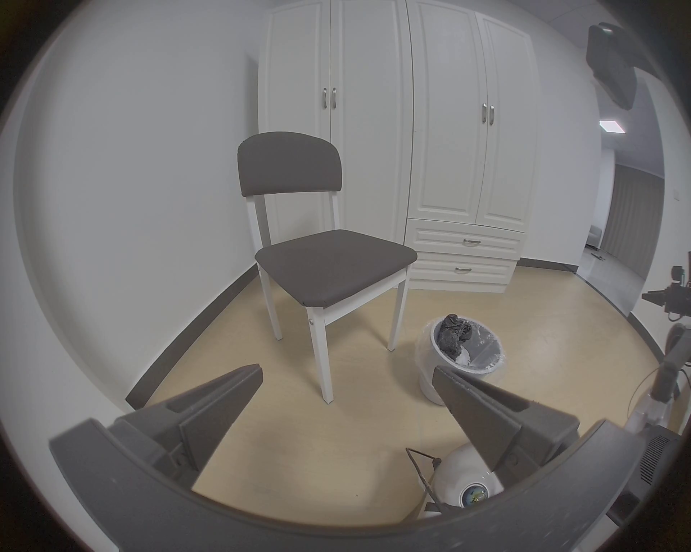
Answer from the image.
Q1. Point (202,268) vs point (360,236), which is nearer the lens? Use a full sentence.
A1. Measured from the camera, the closer of point (202,268) and point (360,236) is point (360,236).

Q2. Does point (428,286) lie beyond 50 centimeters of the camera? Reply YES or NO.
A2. YES

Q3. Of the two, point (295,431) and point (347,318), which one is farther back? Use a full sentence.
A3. For point (295,431) versus point (347,318), the deeper object is point (347,318).

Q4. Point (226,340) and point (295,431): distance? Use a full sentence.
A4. Measured point to point, point (226,340) and point (295,431) are 53.8 centimeters apart.

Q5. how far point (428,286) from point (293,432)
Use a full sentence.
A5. The direct distance between point (428,286) and point (293,432) works out to 105.2 centimeters.

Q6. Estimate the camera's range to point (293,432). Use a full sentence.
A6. Point (293,432) has a depth from the camera of 44.8 centimeters.

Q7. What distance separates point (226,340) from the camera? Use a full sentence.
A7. Along the camera's viewing axis, point (226,340) is 76.2 centimeters out.

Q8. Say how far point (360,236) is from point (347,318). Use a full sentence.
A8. A string stretched from point (360,236) to point (347,318) would measure 45.2 centimeters.

